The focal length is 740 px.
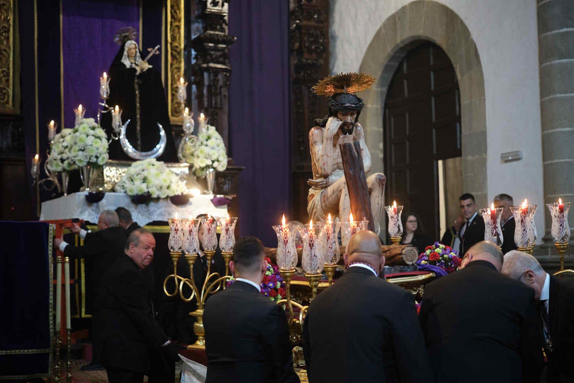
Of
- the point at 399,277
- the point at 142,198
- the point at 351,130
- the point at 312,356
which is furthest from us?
the point at 142,198

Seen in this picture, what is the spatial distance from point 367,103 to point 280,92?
4.21 ft

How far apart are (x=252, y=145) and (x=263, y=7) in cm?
204

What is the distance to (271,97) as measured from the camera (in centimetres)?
1070

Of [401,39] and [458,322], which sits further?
[401,39]

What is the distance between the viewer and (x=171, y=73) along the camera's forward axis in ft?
33.9

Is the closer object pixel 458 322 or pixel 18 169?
pixel 458 322

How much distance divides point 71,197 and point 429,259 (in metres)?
4.00

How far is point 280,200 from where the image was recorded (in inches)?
420

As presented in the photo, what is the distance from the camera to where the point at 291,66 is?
10891 millimetres

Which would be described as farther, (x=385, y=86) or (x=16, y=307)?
(x=385, y=86)

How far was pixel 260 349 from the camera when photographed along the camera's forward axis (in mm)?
3286

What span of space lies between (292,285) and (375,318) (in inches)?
72.2

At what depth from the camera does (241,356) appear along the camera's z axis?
3.27 m

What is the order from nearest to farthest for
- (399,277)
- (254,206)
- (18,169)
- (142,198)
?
(399,277)
(142,198)
(18,169)
(254,206)

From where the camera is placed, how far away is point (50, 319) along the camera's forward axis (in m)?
5.40

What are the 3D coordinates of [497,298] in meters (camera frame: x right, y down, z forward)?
(0.90, 0.46, 3.13)

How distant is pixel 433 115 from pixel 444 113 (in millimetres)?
243

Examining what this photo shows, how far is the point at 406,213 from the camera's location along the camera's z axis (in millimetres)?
8169

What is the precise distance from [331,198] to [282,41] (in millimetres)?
5648

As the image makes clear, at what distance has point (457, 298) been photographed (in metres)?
3.19

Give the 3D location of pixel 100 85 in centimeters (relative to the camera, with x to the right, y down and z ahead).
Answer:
(-233, -133, 919)

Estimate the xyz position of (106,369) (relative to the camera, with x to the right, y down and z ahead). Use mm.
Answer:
(-1157, 1142, 4708)
